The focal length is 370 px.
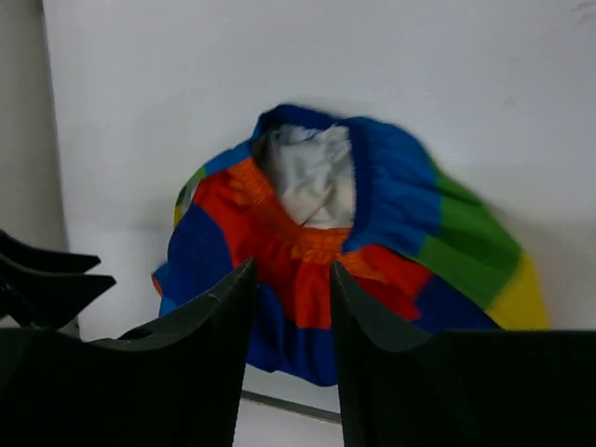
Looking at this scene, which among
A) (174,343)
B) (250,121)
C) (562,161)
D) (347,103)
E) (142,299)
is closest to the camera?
(174,343)

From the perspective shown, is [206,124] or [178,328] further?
[206,124]

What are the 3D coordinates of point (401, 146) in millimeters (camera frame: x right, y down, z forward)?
(96, -75, 368)

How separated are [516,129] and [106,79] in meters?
0.61

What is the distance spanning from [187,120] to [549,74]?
1.430 ft

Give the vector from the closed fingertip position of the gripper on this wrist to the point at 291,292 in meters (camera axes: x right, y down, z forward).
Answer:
(-0.010, 0.057, 0.238)

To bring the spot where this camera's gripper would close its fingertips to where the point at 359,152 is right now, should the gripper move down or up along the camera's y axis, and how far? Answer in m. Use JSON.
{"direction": "up", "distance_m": 0.089}

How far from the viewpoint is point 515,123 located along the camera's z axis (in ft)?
1.07

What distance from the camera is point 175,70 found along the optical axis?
1.728 feet

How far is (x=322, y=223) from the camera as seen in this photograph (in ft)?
1.39

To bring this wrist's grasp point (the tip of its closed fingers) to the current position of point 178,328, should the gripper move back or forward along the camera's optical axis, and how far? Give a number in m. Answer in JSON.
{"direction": "back", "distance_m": 0.069}

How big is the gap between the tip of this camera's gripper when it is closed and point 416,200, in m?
0.23

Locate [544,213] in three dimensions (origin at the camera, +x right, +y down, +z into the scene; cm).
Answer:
(21.2, -0.6, 32.3)

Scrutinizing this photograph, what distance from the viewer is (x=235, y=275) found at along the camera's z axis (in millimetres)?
126

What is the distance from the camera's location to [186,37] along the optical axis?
511 millimetres

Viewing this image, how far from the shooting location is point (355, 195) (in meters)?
0.36

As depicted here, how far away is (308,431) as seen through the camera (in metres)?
0.46

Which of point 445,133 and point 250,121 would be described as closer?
point 445,133

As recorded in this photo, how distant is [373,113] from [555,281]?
23.7cm

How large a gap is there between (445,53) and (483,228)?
0.17m

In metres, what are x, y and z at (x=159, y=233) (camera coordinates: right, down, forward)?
(-0.231, 0.020, 0.575)

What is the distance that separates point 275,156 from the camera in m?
0.43

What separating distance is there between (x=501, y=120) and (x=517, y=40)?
70mm

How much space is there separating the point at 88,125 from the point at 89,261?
280 millimetres

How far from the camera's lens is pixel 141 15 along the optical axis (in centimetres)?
55.3

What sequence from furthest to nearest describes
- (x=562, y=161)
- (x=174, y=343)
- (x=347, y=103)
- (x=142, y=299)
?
(x=142, y=299) > (x=347, y=103) > (x=562, y=161) > (x=174, y=343)
